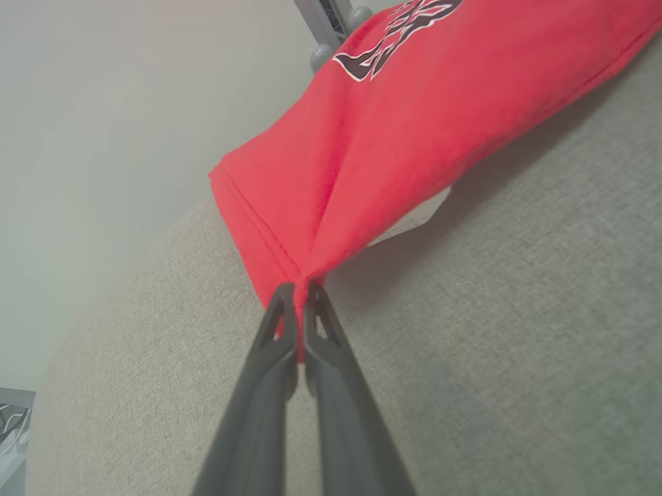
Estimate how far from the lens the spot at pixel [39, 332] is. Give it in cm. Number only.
59.8
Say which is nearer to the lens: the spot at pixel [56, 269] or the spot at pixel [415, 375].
spot at pixel [415, 375]
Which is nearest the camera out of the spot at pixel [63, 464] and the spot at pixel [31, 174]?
spot at pixel [63, 464]
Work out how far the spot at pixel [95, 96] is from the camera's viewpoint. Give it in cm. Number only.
41.6
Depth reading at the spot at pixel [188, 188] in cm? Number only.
55.2
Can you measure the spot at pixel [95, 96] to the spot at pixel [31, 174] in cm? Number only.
13.7
